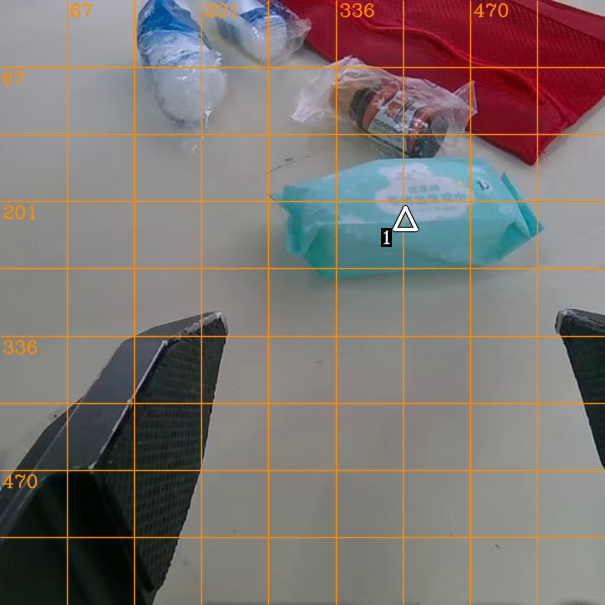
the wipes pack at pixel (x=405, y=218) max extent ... 10.6cm
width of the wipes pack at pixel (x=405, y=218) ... 5.0cm
